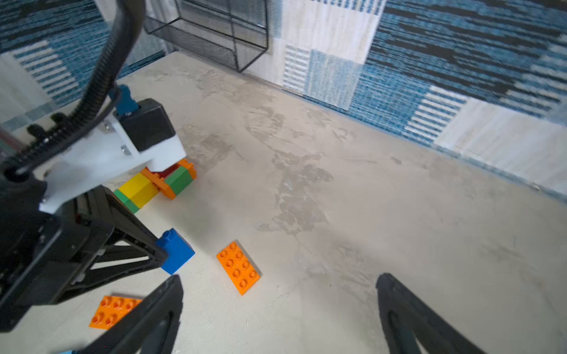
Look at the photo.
the surface at x=151, y=206 depth estimate (m) = 0.342
point-to-point distance the surface at x=456, y=284–the surface at x=140, y=86 (m) = 0.782
the surface at x=449, y=175 depth from viewpoint (m) = 0.406
